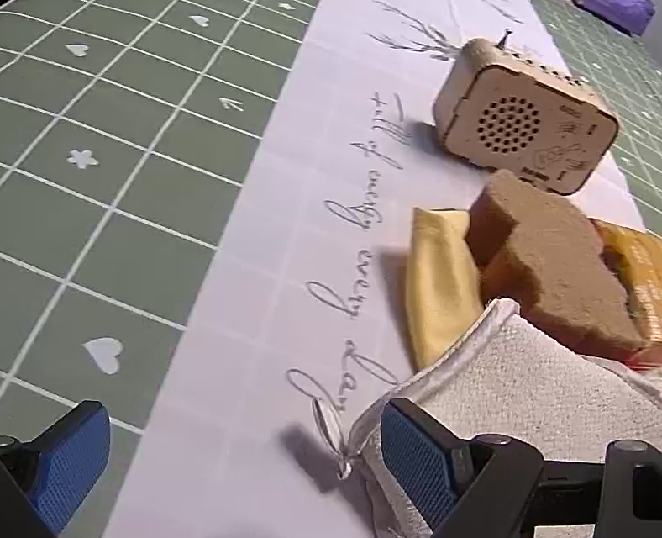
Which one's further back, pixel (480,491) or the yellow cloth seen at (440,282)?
I think the yellow cloth seen at (440,282).
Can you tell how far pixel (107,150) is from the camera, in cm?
Close to 27.7 cm.
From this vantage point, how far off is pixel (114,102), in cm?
30.4 cm or so.
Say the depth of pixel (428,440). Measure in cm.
Looks like 11.4 cm.
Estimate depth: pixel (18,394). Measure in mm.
The camera is 180 mm from pixel (18,394).
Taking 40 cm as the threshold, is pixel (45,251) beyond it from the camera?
no
